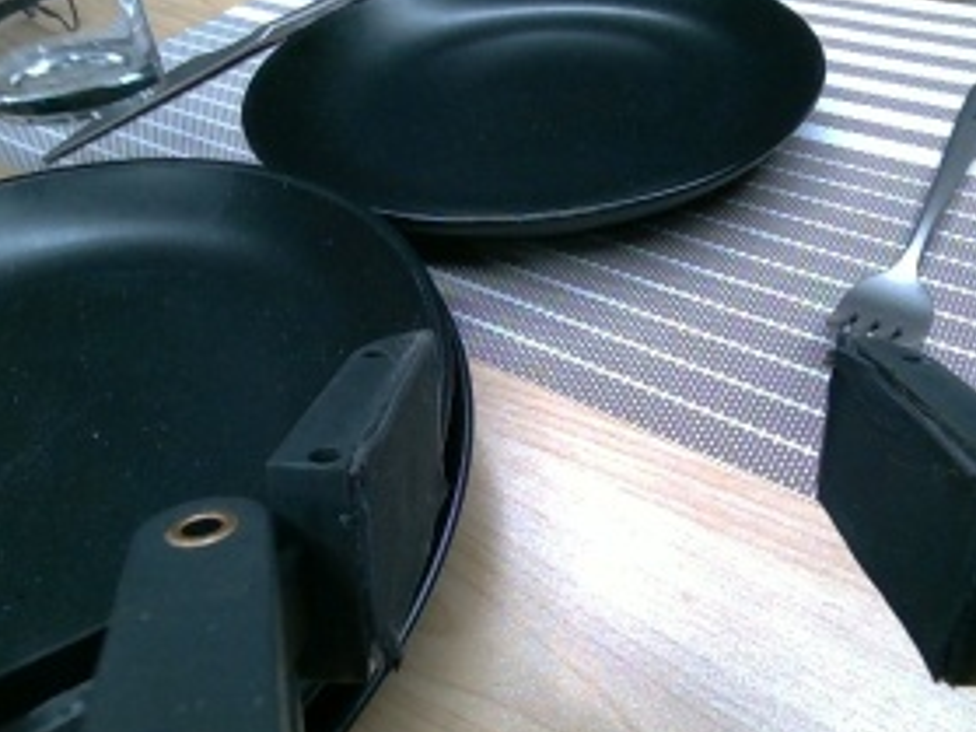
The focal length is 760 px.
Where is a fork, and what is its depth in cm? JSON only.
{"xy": [886, 309], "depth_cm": 20.9}
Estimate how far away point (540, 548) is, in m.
0.169
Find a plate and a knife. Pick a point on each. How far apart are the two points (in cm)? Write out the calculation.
Plate: at (536, 96), depth ≈ 29.9 cm
Knife: at (208, 64), depth ≈ 36.1 cm
Gap in the image plane ≈ 16.4 cm
Depth gap = 36.1 - 29.9 = 6.2 cm
Total distance = √(gap in the image plane² + depth gap²) = √(16.4² + 6.2²) = 17.5 cm
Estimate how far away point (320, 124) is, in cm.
28.2
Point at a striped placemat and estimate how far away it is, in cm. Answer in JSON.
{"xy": [655, 316], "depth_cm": 21.7}
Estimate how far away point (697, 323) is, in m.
0.214
